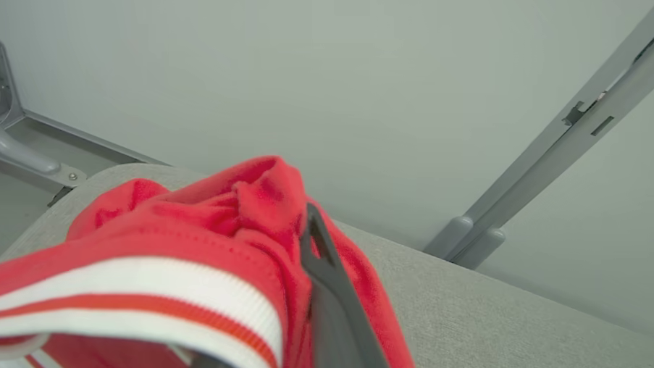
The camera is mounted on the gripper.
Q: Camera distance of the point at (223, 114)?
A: It's 632 mm away.
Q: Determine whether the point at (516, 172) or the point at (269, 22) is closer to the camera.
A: The point at (269, 22), by the look of it.
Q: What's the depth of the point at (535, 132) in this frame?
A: 576 mm from the camera.
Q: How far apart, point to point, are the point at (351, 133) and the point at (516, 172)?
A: Somewhere around 276 mm.
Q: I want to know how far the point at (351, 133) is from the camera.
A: I'd say 621 mm.
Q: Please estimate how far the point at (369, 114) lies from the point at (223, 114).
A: ~258 mm
